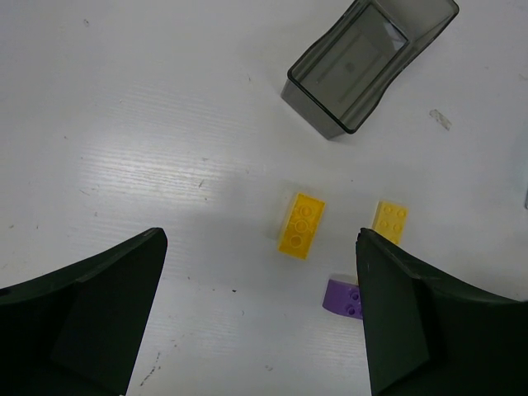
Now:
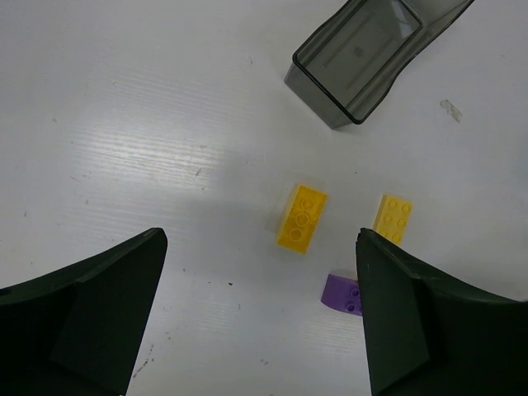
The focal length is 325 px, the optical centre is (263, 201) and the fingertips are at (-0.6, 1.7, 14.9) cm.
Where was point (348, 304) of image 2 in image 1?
[349, 308]
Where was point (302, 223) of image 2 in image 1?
[301, 230]
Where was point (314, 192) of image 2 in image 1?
[312, 200]
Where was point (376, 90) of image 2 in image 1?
[367, 102]
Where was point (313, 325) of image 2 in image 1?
[316, 330]
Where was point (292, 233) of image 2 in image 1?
[292, 240]
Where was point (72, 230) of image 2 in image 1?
[81, 241]
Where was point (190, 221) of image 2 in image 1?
[195, 231]
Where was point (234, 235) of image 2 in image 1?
[237, 243]
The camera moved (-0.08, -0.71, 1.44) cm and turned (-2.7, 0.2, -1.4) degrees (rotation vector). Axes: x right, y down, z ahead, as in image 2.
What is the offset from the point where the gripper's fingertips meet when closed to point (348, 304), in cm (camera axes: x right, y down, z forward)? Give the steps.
Same point in image 1: (349, 308)
Lens distortion: small
Corrected for the turn = (349, 308) rotated by (2.7, -0.2, 1.4) degrees = (344, 293)
Shift in y = 293 - 304 = -11 px
Pixels from centre = 293 - 201 = 92 px
Depth = (focal length * move down - pixels from centre * move ahead) / shift = (325 * (-0.71) - 92 * 1.44) / (-11) = (-230.75 - 132.48) / (-11) = -363.23 / (-11) = 33.0 cm
Right of the camera = (x - centre x) * depth / focal length = (348 - 263) * 33.0 / 325 = 8.6 cm
Down from the camera = (y - centre y) * depth / focal length = (304 - 201) * 33.0 / 325 = 10.5 cm
From the fingertips = (right, down, depth) - fingertips = (8.6, 10.5, 33.0) - (-0.6, 1.7, 14.9) = (9.2, 8.8, 18.1) cm
Between the fingers? no
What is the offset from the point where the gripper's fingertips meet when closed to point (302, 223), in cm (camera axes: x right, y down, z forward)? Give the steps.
Same point in image 1: (301, 230)
Lens distortion: small
Corrected for the turn = (301, 230) rotated by (2.7, -0.2, 1.4) degrees = (299, 216)
Shift in y = 216 - 223 = -7 px, too small to triangulate
Depth ≈ 31.4 cm
Right of the camera = (x - centre x) * depth / focal length = (302 - 263) * 31.4 / 325 = 3.8 cm
Down from the camera = (y - centre y) * depth / focal length = (223 - 201) * 31.4 / 325 = 2.1 cm
From the fingertips = (right, down, depth) - fingertips = (3.8, 2.1, 31.4) - (-0.6, 1.7, 14.9) = (4.4, 0.4, 16.5) cm
Between the fingers? no
